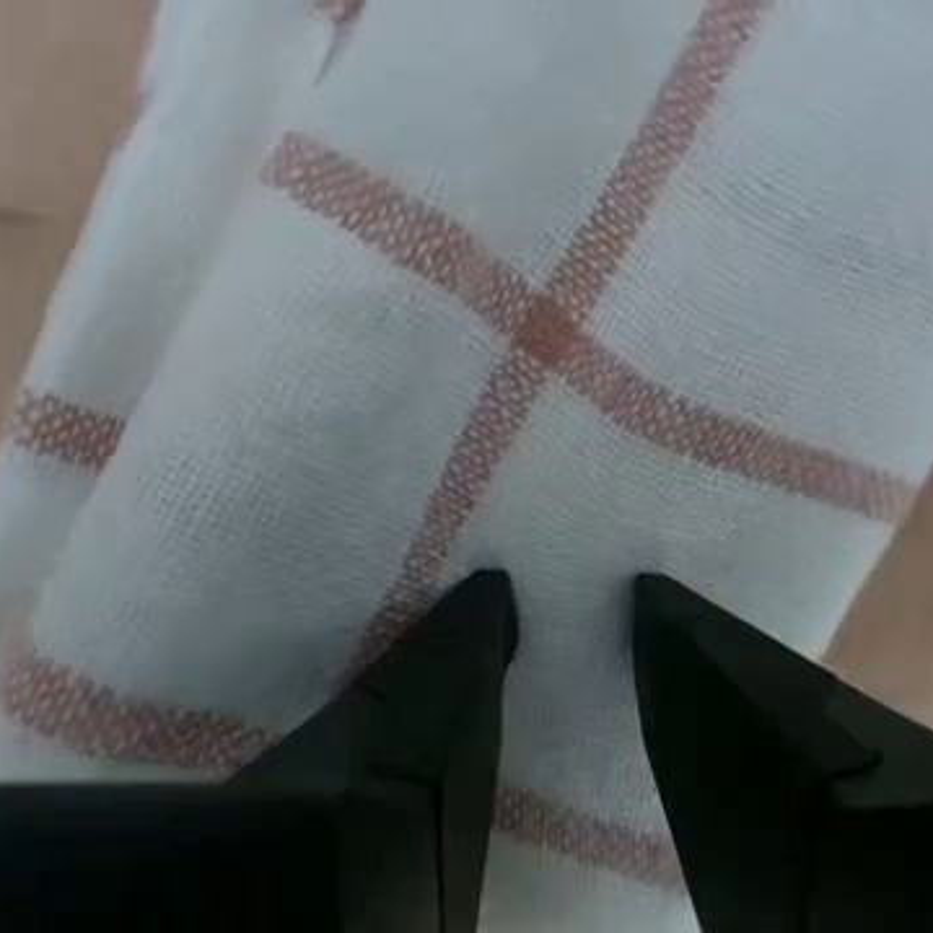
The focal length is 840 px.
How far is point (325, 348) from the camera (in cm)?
9.8
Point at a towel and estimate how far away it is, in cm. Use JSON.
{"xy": [550, 283], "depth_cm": 10.4}
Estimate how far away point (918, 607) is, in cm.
12.6
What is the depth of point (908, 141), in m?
0.107
